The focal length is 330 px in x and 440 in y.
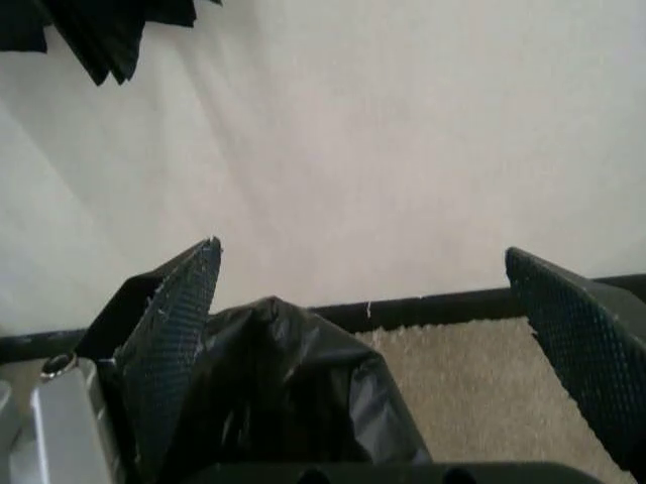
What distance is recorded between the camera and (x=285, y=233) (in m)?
0.419

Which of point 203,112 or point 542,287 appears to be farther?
point 203,112

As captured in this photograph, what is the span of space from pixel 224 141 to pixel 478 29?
0.248m

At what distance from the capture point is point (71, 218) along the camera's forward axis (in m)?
0.409

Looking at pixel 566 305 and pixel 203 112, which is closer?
pixel 566 305

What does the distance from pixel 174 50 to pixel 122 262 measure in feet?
0.888

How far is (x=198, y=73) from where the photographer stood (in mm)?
299

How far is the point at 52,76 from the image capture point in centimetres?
30.3

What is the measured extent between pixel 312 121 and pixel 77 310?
19.06 inches

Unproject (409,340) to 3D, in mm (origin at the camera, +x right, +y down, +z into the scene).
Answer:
(142, 114, 513)

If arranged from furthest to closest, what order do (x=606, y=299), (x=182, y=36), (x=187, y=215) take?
1. (x=187, y=215)
2. (x=182, y=36)
3. (x=606, y=299)

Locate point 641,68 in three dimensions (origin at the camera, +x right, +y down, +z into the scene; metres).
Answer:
(0.284, -0.115, 0.285)

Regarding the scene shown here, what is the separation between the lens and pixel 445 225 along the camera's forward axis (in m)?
0.404

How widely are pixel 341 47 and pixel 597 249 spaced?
39.2cm

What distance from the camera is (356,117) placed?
0.322 m

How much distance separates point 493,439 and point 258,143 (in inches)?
16.06

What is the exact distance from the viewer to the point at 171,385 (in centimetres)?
8.3

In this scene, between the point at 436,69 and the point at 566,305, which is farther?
the point at 436,69

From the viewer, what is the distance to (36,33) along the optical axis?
26.8cm

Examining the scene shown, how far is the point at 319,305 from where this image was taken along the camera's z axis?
518mm

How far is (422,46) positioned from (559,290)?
0.776 ft

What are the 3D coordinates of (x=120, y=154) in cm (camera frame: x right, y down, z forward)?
(-21.4, -7.2, 35.2)

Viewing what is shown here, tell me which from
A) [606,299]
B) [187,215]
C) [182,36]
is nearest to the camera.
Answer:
[606,299]
